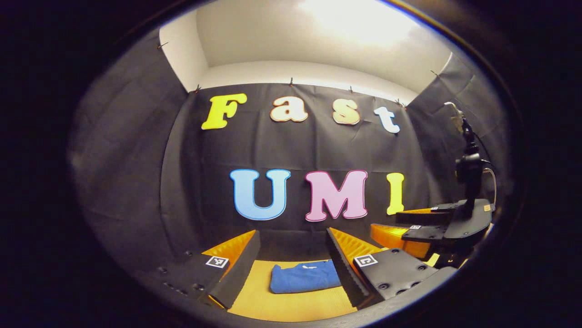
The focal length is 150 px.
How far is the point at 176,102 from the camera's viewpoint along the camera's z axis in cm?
78.7

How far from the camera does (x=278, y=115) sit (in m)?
0.85

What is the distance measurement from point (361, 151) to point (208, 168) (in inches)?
37.11

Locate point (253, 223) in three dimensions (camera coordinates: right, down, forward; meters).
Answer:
(-0.197, 0.347, 0.723)

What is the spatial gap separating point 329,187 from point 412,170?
700mm

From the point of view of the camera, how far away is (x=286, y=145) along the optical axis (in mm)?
815

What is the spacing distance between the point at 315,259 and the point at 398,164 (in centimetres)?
88.5

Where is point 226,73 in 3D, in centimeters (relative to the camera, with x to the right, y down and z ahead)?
(-67.5, -113.3, 113.1)

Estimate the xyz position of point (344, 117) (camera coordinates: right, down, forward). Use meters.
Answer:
(0.365, -0.377, 0.873)

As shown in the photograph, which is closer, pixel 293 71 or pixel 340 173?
pixel 340 173

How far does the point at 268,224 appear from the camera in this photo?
72.4 cm

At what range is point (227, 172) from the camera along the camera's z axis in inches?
30.30

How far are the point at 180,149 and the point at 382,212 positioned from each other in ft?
4.64

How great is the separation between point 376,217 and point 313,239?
16.67 inches

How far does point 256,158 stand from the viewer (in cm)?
79.2

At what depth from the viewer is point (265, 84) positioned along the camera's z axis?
2.983 feet

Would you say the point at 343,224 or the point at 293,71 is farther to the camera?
the point at 293,71

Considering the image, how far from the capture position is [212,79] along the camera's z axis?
1113 mm

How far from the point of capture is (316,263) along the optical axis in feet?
2.22

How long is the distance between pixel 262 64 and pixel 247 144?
116.3 cm
